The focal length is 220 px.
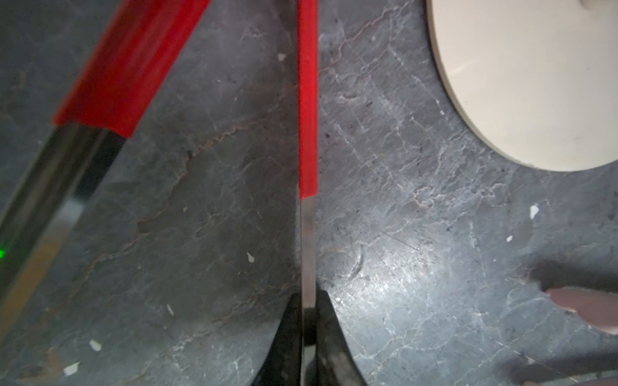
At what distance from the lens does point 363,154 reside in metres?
0.09

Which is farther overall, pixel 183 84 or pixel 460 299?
pixel 460 299

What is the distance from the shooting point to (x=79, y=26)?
0.07 m

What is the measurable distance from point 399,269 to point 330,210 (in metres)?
0.04

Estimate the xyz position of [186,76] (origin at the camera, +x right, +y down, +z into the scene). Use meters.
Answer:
(-0.043, -0.036, 0.077)

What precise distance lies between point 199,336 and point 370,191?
0.09 m

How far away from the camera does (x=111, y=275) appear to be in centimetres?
8.4

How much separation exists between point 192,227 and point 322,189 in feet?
0.17

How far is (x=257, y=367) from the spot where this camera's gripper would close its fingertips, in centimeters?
3.5

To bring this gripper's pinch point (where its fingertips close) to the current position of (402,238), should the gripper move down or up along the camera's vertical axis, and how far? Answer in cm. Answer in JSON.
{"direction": "up", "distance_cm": 2.8}

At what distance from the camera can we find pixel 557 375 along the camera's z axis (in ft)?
0.38

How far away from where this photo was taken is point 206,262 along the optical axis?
8.7 centimetres

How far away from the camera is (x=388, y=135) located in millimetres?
88

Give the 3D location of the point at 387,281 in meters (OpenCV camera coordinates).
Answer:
(0.036, 0.041, 0.097)

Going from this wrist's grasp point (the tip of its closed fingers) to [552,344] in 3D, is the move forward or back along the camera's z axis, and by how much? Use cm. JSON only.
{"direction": "forward", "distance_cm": 1.8}

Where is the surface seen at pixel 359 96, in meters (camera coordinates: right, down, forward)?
(0.020, -0.032, 0.084)

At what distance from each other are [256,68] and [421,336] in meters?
0.13

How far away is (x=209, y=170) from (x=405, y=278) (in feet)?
0.31

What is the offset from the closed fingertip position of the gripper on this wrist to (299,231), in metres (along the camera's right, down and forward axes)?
(-0.004, -0.032, -0.006)

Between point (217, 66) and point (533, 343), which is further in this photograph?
point (533, 343)

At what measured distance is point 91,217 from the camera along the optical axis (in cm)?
8.0

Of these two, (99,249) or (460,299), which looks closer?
(99,249)

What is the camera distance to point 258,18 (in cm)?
7.6

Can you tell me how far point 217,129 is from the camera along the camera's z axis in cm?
8.0

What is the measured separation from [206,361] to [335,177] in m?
0.09
